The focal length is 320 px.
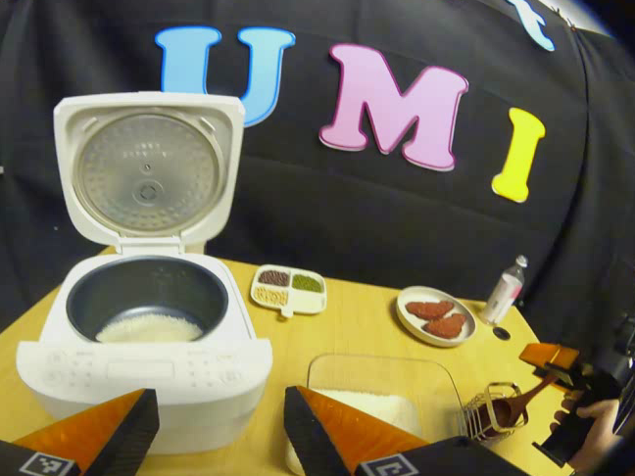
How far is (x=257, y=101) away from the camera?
25.56 inches

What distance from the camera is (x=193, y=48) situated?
573mm

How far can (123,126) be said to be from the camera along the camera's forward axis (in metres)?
0.30

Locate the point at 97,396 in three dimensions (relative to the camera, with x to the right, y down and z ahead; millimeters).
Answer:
(-146, 130, 154)

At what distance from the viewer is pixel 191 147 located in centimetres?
36.1

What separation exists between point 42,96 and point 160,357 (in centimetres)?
82.9

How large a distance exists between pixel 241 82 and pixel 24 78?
23.43 inches

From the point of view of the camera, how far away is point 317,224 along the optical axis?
0.77m

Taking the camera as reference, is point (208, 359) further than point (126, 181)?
No

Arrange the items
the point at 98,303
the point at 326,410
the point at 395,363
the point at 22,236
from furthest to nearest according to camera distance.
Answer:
the point at 22,236 → the point at 395,363 → the point at 98,303 → the point at 326,410

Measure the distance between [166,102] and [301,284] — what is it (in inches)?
19.35

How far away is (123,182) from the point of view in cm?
35.1

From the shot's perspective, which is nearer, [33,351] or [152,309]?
[33,351]

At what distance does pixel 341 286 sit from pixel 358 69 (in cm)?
57.7

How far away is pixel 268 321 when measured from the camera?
1.809 feet

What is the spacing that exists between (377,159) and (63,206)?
2.728 ft

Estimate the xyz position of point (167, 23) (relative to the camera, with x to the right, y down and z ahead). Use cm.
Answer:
(-29.9, -60.7, 52.6)

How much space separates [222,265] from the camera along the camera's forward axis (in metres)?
0.42

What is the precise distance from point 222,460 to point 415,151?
0.77 meters

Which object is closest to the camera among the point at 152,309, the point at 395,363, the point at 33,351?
the point at 33,351

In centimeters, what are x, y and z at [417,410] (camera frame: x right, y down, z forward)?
(18.3, 29.4, 40.8)

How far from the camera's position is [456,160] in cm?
71.6
